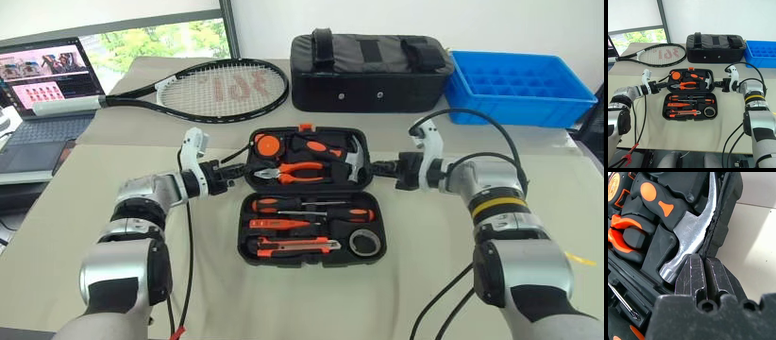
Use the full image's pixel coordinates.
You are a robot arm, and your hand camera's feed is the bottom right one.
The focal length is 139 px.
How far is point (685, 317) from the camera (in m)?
0.04
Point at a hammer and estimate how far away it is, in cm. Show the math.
Location: (687, 239)
Edges: (661, 277), (716, 192)
Apparent span = √((716 - 661)² + (277 - 192)²) = 101 px
Physical span ≈ 8.3 cm
Distance = focal length × physical span / apparent span = 139 × 8.3 / 101 = 11.4 cm
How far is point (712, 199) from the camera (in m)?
0.10
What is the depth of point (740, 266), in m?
0.12
